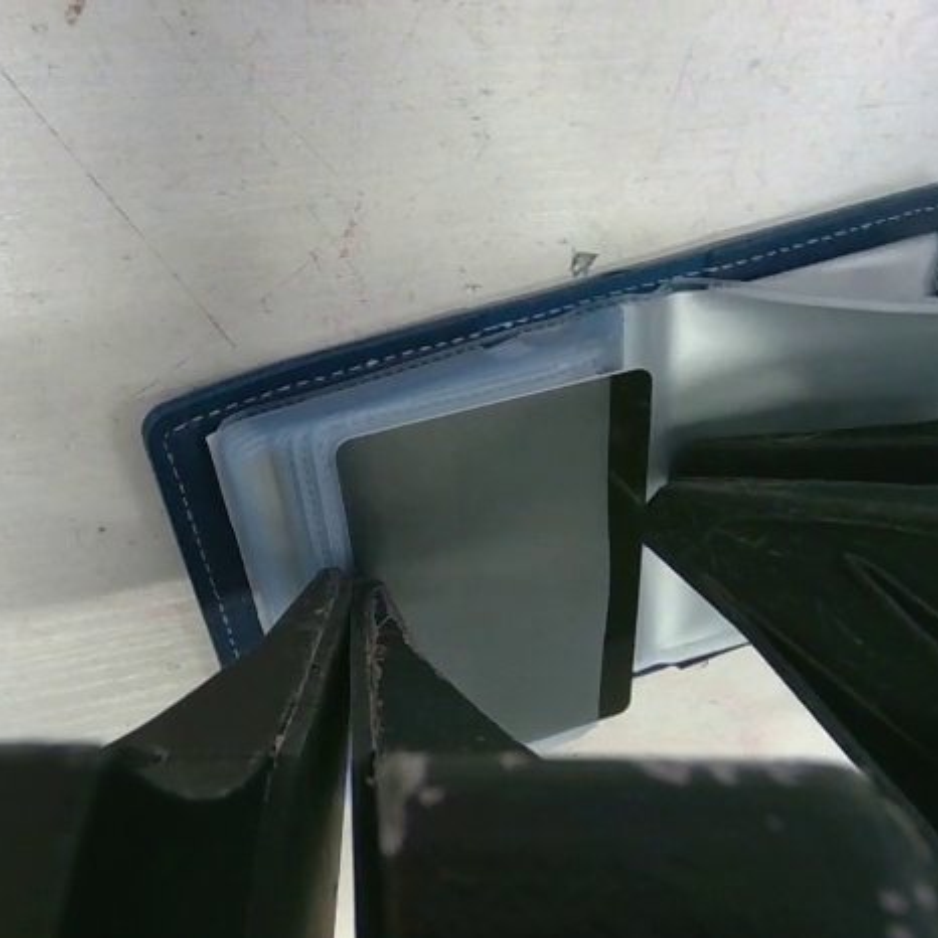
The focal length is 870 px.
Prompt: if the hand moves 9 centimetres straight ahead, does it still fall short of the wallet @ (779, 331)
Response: no

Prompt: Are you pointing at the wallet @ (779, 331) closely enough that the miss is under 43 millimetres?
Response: no

